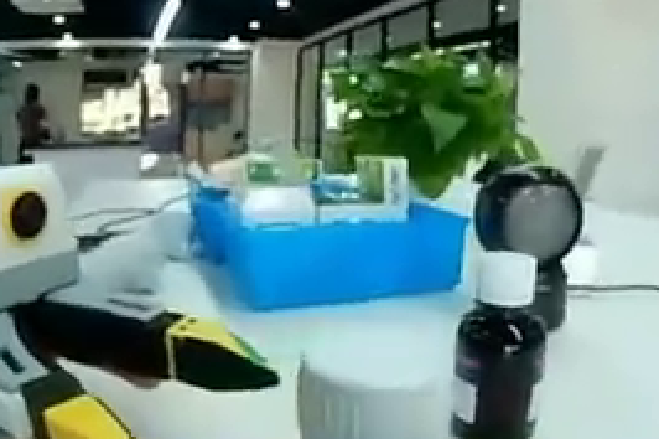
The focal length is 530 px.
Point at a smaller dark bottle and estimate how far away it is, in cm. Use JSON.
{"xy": [499, 333], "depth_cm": 25.0}
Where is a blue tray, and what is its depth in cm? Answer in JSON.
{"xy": [310, 261], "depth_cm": 46.6}
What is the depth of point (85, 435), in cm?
13.5
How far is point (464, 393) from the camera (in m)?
0.256
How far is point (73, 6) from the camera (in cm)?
494.5
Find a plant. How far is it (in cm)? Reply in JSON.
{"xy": [432, 110], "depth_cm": 75.3}
